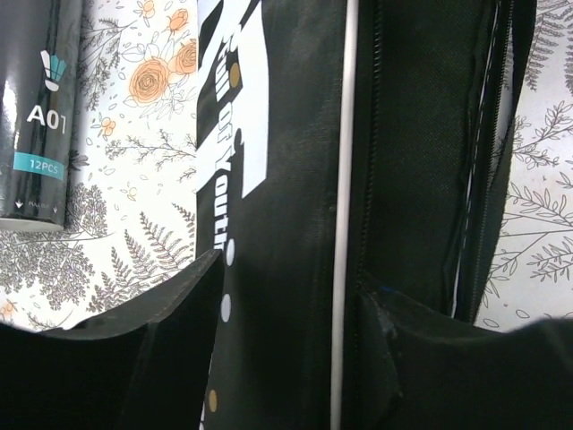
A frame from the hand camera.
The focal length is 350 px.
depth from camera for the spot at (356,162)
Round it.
10cm from the camera.
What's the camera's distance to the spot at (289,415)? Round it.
The spot at (289,415) sits about 11cm away.
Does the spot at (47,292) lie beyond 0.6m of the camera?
No
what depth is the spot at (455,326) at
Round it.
Looks like 8cm.
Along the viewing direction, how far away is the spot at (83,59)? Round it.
It's about 32cm away.
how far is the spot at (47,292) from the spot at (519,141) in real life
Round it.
My estimate is 36cm.
